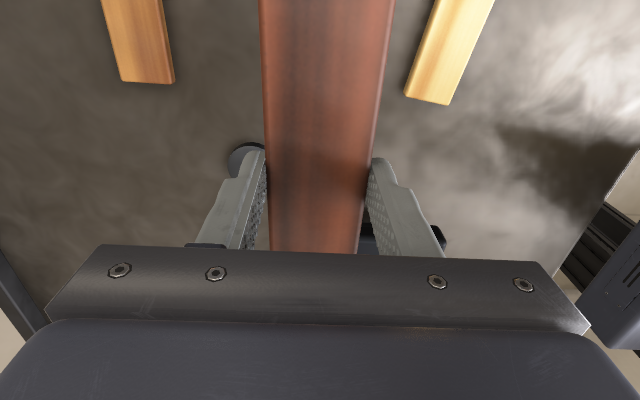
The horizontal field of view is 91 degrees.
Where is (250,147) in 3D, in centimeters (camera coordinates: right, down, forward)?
(-7.8, -5.9, 35.4)

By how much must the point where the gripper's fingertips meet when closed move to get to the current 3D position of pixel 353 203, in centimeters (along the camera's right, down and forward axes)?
(1.8, 1.7, -0.4)

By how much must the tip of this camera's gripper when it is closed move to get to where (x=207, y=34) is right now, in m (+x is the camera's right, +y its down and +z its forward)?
(-0.106, -0.144, 0.138)

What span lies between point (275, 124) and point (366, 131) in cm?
4.0

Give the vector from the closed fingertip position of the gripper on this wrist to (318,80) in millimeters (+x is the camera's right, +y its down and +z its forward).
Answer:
(1, -33, -37)

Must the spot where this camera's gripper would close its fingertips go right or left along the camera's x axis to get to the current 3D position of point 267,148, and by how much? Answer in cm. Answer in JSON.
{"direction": "left", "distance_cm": 2.2}

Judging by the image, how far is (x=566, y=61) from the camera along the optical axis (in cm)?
32.2

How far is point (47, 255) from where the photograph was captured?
1.481ft

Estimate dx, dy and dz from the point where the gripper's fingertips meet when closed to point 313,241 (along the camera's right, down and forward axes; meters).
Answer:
(-0.002, 0.037, 0.009)

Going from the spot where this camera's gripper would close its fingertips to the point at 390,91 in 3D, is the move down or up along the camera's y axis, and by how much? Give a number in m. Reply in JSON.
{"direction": "up", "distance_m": 0.100}

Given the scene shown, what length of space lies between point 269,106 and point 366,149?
4.7 centimetres

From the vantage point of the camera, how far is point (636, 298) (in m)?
0.426

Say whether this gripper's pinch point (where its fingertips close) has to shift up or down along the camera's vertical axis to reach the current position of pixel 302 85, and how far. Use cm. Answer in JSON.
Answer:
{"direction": "up", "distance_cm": 3.1}

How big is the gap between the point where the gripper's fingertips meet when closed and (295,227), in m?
0.032

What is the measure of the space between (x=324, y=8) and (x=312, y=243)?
110 mm

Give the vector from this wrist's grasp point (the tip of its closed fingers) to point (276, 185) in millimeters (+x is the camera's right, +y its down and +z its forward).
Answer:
(-20, 8, -11)

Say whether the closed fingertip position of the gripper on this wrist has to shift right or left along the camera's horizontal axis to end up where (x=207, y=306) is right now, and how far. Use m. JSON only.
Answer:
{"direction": "left", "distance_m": 0.021}

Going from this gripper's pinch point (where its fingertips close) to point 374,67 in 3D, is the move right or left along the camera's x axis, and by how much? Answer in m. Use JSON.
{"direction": "right", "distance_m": 0.023}

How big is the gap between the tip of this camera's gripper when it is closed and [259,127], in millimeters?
212

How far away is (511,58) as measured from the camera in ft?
1.047
